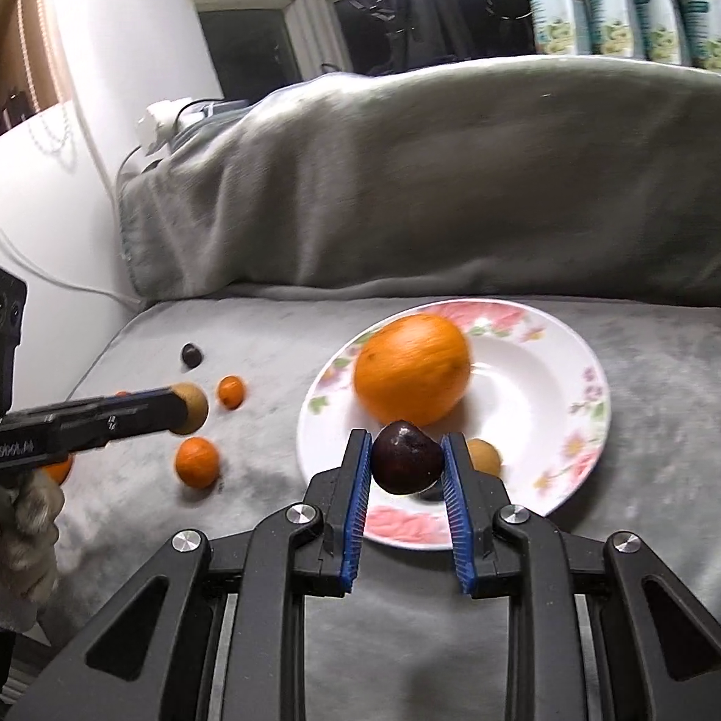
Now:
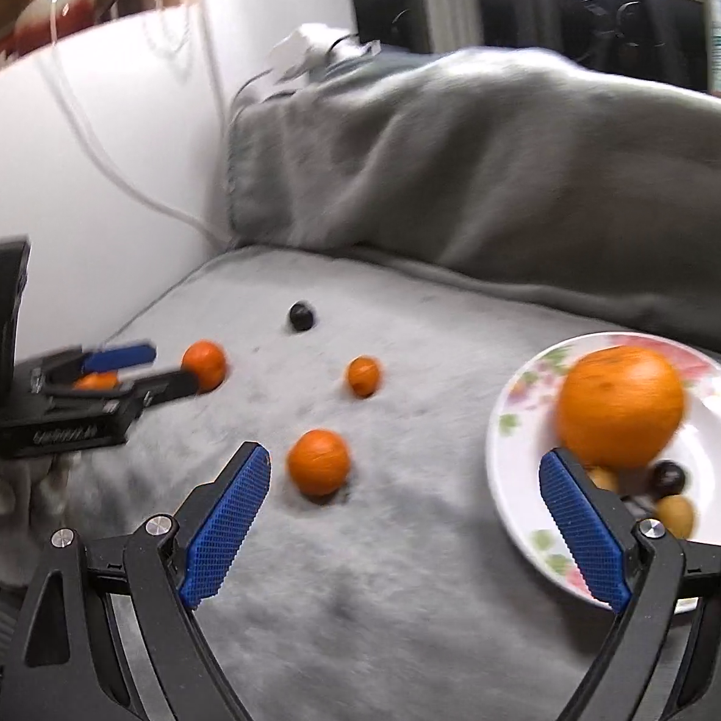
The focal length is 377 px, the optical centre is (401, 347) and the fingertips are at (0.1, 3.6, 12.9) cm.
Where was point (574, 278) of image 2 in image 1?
[403, 265]
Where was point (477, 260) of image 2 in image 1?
[321, 273]
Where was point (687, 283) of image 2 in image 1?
[509, 239]
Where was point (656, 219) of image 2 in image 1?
[449, 192]
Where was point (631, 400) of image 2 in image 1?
[390, 363]
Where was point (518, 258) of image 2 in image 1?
[351, 262]
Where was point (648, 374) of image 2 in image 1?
[410, 337]
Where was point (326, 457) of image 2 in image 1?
[195, 456]
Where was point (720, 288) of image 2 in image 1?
[540, 234]
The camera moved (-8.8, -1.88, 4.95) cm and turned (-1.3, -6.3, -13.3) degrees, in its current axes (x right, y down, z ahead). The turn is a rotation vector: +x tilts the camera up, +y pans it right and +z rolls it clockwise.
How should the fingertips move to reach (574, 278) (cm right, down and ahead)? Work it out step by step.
Match in image 1: (403, 265)
Lens distortion: too large to triangulate
Depth by eye ≈ 28.4 cm
Right of the camera ≈ 14.3 cm
Down from the camera ≈ -5.7 cm
From the fingertips = (right, down, depth) - fingertips = (14.3, -5.7, 28.4) - (0.1, 3.6, 12.9) = (14.2, -9.3, 15.5) cm
Between the fingers? no
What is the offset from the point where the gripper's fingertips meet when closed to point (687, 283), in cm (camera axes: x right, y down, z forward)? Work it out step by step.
Match in image 1: (509, 239)
Lens distortion: too large to triangulate
Depth by eye ≈ 22.6 cm
Right of the camera ≈ 22.1 cm
Down from the camera ≈ -4.9 cm
From the fingertips = (right, down, depth) - fingertips = (22.1, -4.9, 22.6) - (0.1, 3.6, 12.9) = (22.0, -8.5, 9.7) cm
Between the fingers? no
